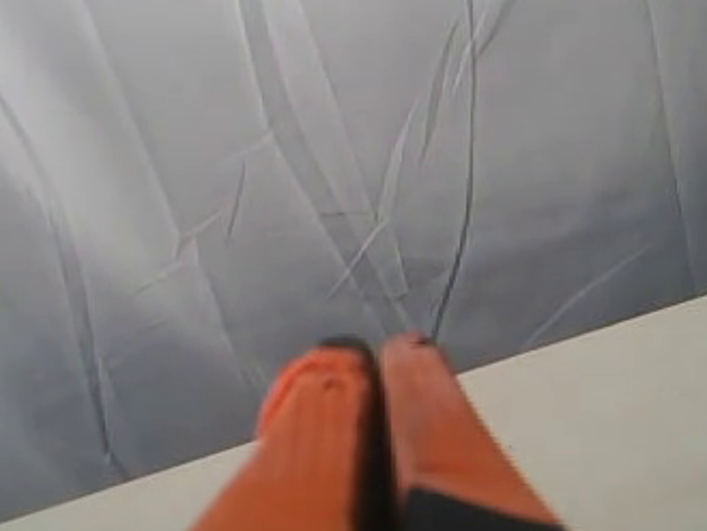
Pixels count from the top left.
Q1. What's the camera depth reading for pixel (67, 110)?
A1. Approx. 782 mm.

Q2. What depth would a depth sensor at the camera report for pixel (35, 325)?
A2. Approx. 849 mm.

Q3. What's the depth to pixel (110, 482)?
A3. Approx. 920 mm.

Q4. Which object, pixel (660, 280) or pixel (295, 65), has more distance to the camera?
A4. Pixel (660, 280).

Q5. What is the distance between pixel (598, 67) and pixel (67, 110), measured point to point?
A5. Approx. 417 mm.

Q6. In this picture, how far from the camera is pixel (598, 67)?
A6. Approx. 840 mm.

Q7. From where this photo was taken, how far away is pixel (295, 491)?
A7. Approx. 86 mm.

